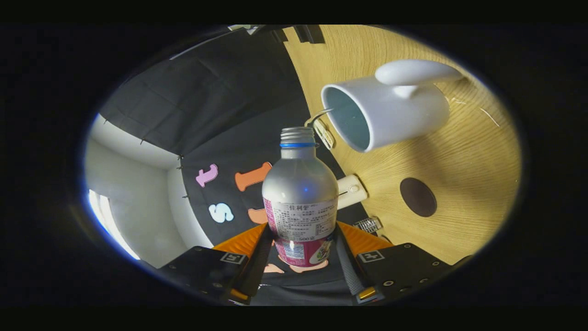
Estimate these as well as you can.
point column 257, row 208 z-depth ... 75.5 cm
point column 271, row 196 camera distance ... 10.4 cm
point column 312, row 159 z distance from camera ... 11.1 cm
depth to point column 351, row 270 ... 6.6 cm
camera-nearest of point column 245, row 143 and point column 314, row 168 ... Point column 314, row 168
